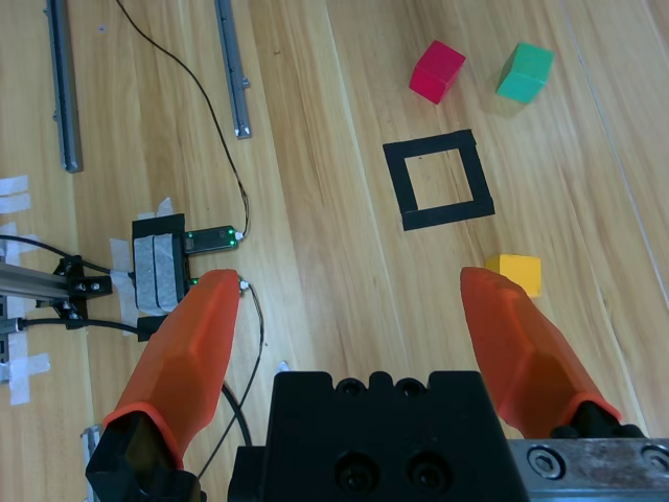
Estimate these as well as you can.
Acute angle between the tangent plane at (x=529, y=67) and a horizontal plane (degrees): 1
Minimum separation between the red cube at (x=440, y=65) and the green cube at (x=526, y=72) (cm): 4.4
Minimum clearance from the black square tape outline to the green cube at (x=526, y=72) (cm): 5.5
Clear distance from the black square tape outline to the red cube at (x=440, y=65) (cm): 3.3
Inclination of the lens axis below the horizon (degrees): 78
